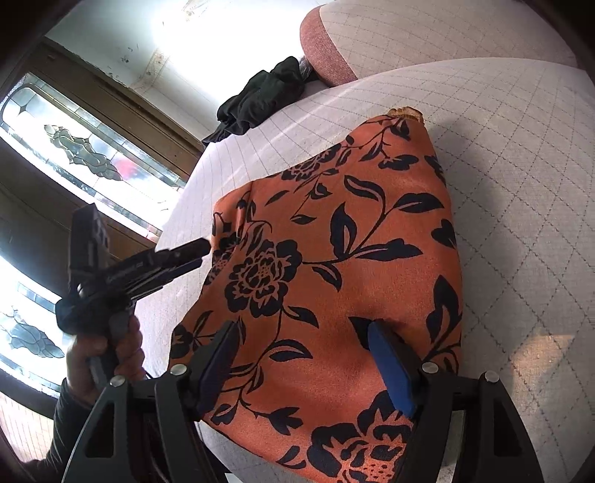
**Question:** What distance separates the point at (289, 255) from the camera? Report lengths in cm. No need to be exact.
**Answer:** Approximately 16 cm.

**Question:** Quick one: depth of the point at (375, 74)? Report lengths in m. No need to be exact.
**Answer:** It's roughly 0.34 m from the lens.

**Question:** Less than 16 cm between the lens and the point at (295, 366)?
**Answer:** yes

